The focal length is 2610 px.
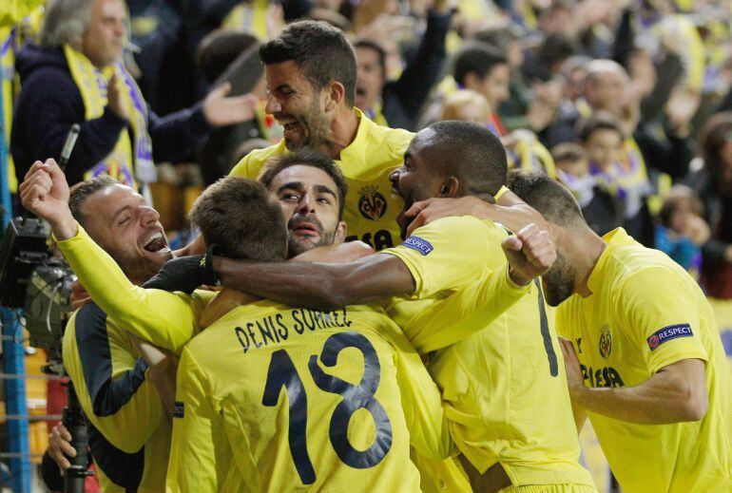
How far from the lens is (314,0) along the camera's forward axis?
1928cm

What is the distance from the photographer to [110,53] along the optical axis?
12.8m

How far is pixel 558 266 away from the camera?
9344 millimetres

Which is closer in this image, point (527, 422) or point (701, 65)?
point (527, 422)

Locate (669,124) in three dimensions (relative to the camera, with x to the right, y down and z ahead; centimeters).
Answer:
(283, -114, 2439)

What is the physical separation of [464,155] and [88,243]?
1583 mm

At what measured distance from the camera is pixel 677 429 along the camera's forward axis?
9.12 m

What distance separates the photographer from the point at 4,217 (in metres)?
11.5

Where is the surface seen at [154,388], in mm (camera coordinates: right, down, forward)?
(-631, 425, 7797)

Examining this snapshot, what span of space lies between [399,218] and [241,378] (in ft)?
5.51

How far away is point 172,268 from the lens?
7672 mm

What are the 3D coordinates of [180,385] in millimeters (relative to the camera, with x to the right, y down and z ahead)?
(-516, 385, 7258)

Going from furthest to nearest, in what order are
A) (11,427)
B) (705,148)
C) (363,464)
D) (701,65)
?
(701,65) → (705,148) → (11,427) → (363,464)

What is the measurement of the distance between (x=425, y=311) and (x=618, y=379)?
1.59m

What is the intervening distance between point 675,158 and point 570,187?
604 centimetres

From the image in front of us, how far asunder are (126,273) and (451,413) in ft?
4.96

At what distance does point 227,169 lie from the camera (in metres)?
14.1

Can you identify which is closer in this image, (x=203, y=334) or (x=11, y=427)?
(x=203, y=334)

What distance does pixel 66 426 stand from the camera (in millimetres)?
9234

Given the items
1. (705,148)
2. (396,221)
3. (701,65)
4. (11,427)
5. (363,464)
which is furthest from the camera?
(701,65)

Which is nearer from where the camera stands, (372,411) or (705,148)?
(372,411)

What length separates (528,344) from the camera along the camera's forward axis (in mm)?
7844

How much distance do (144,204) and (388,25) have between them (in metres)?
8.40
